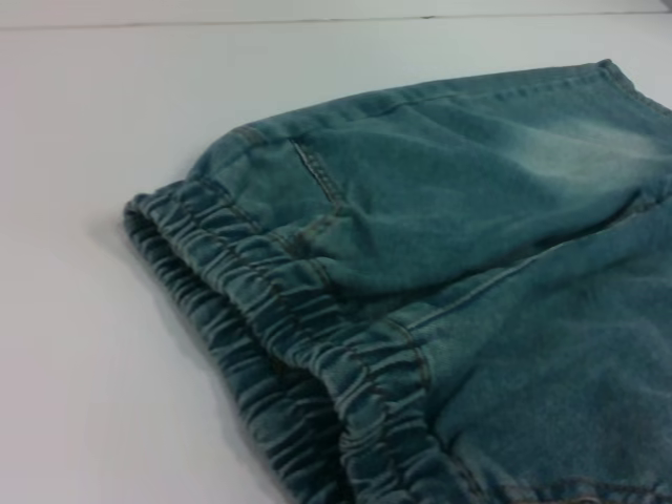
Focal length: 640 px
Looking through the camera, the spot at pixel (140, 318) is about 27.8 centimeters away.
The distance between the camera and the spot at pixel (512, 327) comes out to 30.8 centimeters.
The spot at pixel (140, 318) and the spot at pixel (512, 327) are 17.2 centimeters apart.
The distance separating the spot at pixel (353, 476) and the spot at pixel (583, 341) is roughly 14.2 centimeters.
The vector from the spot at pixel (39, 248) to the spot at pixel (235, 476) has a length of 13.6 centimeters.
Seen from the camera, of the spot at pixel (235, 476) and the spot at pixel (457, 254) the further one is the spot at pixel (457, 254).
